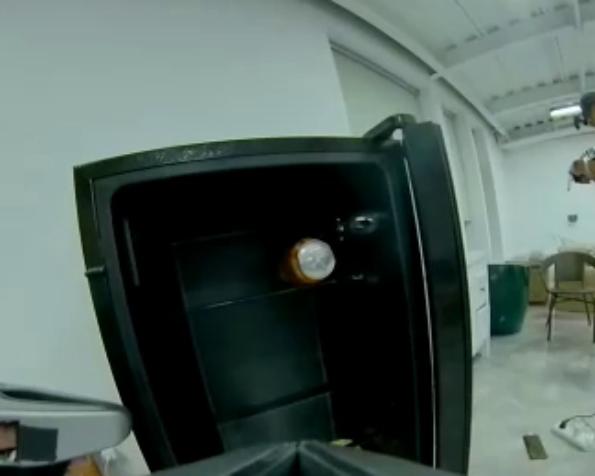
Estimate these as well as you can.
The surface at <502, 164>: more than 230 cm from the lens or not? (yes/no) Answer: Yes.
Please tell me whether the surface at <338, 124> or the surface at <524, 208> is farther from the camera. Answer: The surface at <524, 208>.
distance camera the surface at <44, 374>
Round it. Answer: 60 cm.
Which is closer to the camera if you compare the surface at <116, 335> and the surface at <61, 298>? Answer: The surface at <116, 335>.
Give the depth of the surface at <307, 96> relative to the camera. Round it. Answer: 161 cm.
